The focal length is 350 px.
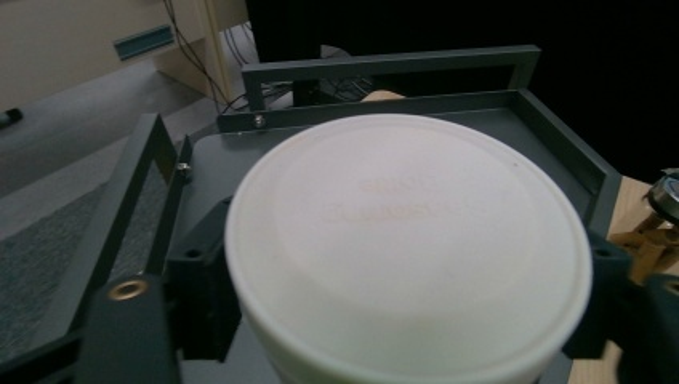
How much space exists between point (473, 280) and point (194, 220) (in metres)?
0.192

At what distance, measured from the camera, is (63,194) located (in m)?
1.237

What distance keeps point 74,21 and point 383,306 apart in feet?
4.413

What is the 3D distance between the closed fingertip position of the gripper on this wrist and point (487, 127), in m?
0.224

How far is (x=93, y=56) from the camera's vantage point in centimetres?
109.3

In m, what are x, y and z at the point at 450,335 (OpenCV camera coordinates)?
(0.019, 0.024, 0.058)

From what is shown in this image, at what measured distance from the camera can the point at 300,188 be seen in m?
0.082

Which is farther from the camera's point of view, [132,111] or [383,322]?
[132,111]

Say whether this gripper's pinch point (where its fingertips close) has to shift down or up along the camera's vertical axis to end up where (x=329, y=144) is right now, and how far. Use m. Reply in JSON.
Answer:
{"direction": "up", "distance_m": 0.020}

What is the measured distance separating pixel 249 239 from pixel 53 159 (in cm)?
171.7

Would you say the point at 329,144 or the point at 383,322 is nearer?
the point at 383,322

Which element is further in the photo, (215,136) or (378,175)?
(215,136)

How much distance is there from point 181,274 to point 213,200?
165 mm

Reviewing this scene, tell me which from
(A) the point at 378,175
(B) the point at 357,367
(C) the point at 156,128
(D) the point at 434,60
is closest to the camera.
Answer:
(B) the point at 357,367

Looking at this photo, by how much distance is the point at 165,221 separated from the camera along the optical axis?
20.2 cm

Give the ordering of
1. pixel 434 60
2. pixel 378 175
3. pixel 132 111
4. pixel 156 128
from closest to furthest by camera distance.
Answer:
pixel 378 175 < pixel 156 128 < pixel 434 60 < pixel 132 111

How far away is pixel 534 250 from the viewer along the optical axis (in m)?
0.070

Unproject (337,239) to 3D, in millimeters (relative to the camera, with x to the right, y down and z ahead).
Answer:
(-1, 10, 72)

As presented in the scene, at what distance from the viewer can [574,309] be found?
0.201 feet

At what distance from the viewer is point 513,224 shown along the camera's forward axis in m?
0.074

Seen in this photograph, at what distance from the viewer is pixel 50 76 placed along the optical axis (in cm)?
103.6

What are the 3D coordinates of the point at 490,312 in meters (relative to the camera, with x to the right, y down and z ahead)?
(0.027, 0.021, 0.061)

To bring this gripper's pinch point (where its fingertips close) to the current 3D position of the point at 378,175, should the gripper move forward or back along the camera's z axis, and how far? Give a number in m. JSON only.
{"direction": "back", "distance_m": 0.029}

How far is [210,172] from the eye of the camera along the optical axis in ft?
0.817

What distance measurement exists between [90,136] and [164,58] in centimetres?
61.5

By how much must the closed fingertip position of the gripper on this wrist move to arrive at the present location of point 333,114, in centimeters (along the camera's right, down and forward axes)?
(-1.4, -7.1, 16.7)

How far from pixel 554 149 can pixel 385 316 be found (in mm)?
263
